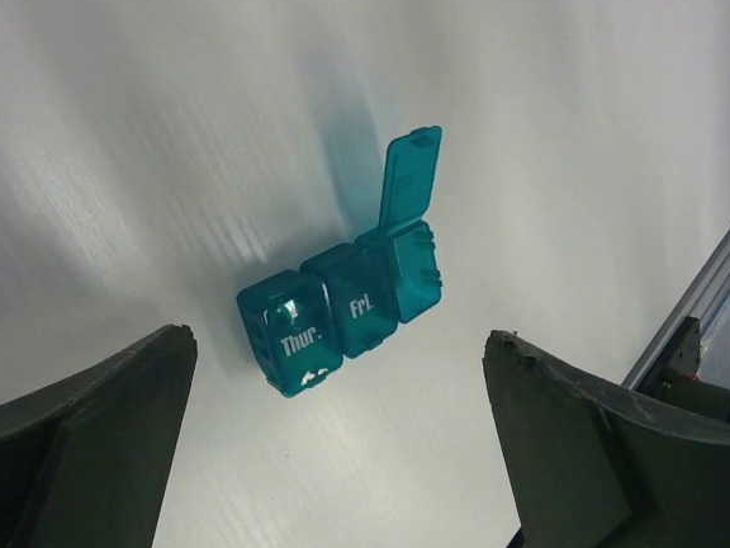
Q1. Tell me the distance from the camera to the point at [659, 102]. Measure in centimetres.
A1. approx. 38.7 cm

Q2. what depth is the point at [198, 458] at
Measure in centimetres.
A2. approx. 18.0 cm

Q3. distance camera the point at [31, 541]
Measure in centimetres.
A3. approx. 7.1 cm

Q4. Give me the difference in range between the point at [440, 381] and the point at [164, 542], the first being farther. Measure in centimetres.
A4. approx. 8.9 cm

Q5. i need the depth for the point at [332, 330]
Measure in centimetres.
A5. approx. 18.3 cm

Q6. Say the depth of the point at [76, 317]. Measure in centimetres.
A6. approx. 14.7 cm

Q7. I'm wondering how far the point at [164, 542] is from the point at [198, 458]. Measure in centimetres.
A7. approx. 3.2 cm

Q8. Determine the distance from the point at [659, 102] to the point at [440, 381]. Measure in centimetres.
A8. approx. 29.2 cm

